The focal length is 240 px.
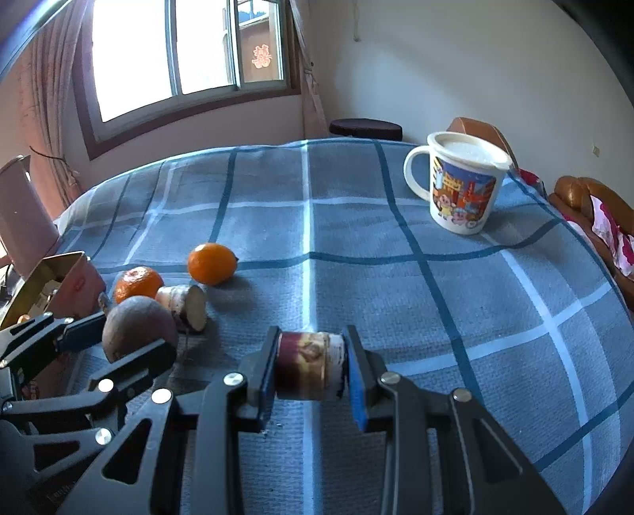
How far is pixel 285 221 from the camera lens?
259 millimetres

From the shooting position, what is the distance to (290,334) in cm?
10.8

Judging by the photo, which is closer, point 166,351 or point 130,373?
point 130,373

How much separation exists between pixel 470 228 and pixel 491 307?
0.108 meters

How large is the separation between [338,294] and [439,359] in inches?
3.42

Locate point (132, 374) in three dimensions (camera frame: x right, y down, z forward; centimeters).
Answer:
(-8.4, 4.9, 8.5)

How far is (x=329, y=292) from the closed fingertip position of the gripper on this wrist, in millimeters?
56

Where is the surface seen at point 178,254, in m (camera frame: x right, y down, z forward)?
(-0.139, -0.018, 0.230)

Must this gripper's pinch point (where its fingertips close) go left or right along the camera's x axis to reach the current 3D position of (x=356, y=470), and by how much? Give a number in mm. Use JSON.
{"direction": "right", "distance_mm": 23}

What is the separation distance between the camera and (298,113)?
6.397 ft

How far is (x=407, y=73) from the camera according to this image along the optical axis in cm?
150.6

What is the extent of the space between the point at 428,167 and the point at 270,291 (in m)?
0.250

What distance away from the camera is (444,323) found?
0.513ft

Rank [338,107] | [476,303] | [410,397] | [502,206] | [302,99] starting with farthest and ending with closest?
[338,107] > [302,99] > [502,206] > [476,303] > [410,397]

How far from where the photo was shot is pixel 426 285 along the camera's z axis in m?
0.184

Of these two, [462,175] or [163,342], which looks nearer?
[163,342]

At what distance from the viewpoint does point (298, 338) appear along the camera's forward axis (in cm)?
10.5

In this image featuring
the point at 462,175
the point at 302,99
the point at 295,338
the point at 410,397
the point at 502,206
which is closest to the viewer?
the point at 410,397

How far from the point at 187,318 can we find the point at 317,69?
2.706 m

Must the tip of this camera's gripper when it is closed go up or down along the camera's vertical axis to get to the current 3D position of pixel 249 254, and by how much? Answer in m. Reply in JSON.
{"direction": "up", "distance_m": 0.052}

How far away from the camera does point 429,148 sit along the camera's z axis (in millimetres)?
216

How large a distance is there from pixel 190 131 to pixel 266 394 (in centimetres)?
155.1

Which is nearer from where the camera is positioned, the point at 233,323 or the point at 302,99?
the point at 233,323

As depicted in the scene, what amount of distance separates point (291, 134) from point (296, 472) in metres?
2.350

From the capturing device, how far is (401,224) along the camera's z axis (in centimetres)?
25.2

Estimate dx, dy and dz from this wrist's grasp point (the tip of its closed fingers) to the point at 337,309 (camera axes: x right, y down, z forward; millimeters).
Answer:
(19, -9, 40)

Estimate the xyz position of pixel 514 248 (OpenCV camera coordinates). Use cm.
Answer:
(22.4, -2.5, 19.4)
